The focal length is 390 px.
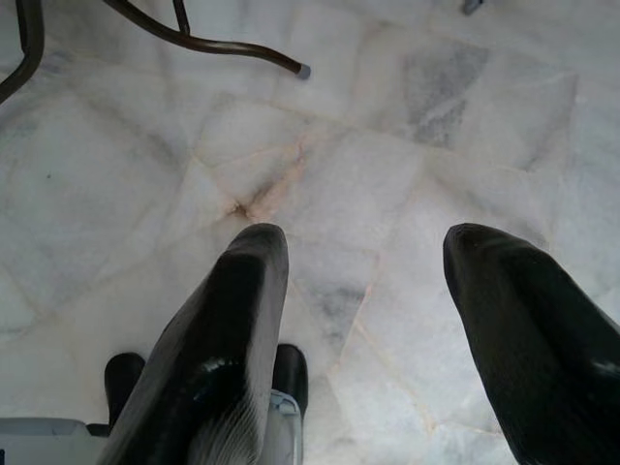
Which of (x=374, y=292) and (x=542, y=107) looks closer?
(x=374, y=292)

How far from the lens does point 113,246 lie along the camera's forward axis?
68.3 cm

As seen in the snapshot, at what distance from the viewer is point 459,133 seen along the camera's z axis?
74.6cm

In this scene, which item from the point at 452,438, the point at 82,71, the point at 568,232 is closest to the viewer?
the point at 452,438

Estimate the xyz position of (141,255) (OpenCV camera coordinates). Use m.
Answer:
(-0.294, 0.048, 0.679)

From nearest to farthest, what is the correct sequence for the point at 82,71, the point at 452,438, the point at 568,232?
the point at 452,438 < the point at 568,232 < the point at 82,71

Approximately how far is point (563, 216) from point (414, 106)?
34.1 centimetres

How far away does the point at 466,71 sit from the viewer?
79.2 centimetres

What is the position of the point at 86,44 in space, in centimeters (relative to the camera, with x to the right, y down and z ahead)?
(-48.9, -40.1, 84.8)

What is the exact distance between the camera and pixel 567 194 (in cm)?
71.8

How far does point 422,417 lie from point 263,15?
824 mm

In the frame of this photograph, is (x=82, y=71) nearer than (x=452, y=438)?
No

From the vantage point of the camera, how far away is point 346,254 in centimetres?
68.1

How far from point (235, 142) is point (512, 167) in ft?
1.712

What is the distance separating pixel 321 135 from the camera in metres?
0.739

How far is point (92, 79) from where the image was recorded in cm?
81.5

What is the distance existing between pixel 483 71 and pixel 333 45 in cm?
31.2

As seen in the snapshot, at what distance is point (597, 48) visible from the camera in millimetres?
831

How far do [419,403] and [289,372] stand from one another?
21.8cm

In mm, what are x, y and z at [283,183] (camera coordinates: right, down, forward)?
(-50, -80, 713)

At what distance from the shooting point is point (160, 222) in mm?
694

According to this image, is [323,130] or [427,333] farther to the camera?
[323,130]

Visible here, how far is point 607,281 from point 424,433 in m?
0.415
